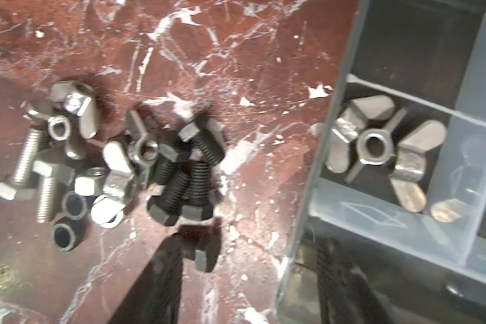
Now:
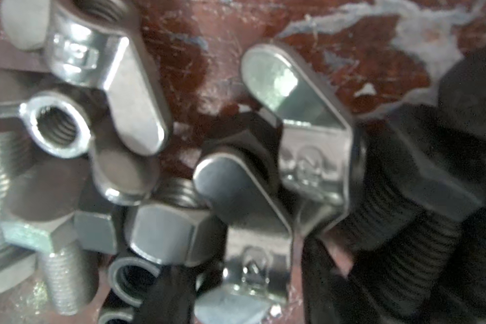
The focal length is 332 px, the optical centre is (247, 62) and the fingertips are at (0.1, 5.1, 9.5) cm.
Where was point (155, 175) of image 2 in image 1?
[89, 148]
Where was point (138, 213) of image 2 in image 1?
[80, 173]
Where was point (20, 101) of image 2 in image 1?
[51, 117]
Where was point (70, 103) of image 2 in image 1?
[66, 120]
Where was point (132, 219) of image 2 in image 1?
[78, 173]
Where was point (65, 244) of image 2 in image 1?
[54, 176]
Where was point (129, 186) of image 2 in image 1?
[80, 151]
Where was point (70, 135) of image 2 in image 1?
[63, 132]
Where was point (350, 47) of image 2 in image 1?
[161, 110]
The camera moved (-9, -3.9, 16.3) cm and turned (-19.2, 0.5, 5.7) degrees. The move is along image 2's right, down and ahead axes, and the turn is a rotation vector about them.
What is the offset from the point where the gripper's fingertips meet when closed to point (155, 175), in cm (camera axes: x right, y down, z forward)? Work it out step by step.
Same point in image 1: (89, 148)
Lens distortion: small
With the camera's turn undone = (89, 148) rotated by (19.2, -0.5, -5.7) degrees = (95, 50)
Shift in y = 50 − 175 = -125 px
Pixels from centre = 50 − 62 = -12 px
Depth = (focal length × move down − pixels from centre × move ahead) ÷ shift = (332 × (-3.9) − (-12) × 16.3) ÷ (-125) = (-1294.8 − (-195.6)) ÷ (-125) = -1099.2 ÷ (-125) = 8.8 cm
Right of the camera ≈ -2.4 cm
Down from the camera ≈ 2.8 cm
From the fingertips = (right, down, depth) − fingertips = (-2.4, 2.8, 8.8) − (0.1, 5.1, 9.5) = (-2.5, -2.3, -0.7) cm
Is that point where the fingertips would close? no
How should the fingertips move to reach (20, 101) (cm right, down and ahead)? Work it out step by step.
Same point in image 1: (51, 117)
Lens distortion: small
With the camera's turn undone = (51, 117) rotated by (19.2, -0.5, -5.7) degrees = (50, 24)
Shift in y = 24 − 101 = -77 px
Pixels from centre = 24 − 62 = -38 px
Depth = (focal length × move down − pixels from centre × move ahead) ÷ shift = (332 × (-3.9) − (-38) × 16.3) ÷ (-77) = (-1294.8 − (-619.4)) ÷ (-77) = -675.4 ÷ (-77) = 8.8 cm
Right of the camera = (x − centre x) × depth ÷ focal length = (20 − 247) × 8.8 ÷ 332 = -6.0 cm
Down from the camera = (y − centre y) × depth ÷ focal length = (101 − 62) × 8.8 ÷ 332 = 1.0 cm
From the fingertips = (right, down, depth) − fingertips = (-6.0, 1.0, 8.8) − (0.1, 5.1, 9.5) = (-6.1, -4.1, -0.7) cm
Is that point where the fingertips would close? no
